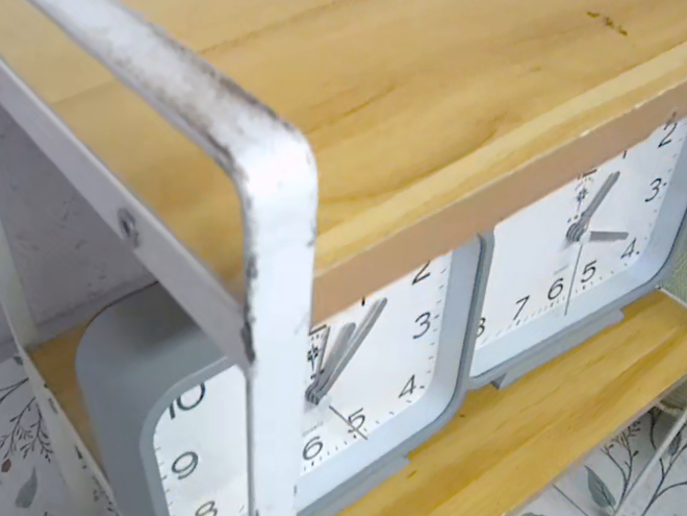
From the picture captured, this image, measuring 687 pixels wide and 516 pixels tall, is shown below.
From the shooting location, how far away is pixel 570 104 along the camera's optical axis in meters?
0.16

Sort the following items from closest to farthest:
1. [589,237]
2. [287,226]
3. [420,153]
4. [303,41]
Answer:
[287,226]
[420,153]
[303,41]
[589,237]

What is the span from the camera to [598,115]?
0.521ft

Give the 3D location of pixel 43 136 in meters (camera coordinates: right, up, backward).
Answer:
(-0.065, 0.024, -0.150)

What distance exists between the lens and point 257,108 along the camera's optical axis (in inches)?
3.86

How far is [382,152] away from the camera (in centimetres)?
14.1

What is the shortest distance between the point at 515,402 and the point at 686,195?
0.12 metres

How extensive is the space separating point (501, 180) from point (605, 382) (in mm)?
226

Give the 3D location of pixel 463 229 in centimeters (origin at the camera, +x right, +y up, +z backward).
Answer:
(2.2, 0.4, -13.9)

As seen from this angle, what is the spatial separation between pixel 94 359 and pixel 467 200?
119 millimetres

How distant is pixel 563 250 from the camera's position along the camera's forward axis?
1.067 feet

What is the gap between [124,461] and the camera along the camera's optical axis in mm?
200

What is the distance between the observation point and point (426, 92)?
6.25 inches

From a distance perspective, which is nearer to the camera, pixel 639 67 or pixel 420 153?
pixel 420 153

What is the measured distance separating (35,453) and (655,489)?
43.3cm

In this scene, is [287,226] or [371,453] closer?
[287,226]

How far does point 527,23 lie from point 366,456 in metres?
0.16

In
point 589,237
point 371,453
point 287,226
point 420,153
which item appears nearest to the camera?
point 287,226

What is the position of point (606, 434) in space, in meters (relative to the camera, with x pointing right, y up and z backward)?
(0.114, -0.074, -0.315)

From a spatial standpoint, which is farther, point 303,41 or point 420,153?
point 303,41

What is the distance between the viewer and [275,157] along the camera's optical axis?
0.306 ft

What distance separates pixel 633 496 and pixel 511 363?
231mm

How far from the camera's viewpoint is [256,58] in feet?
0.54
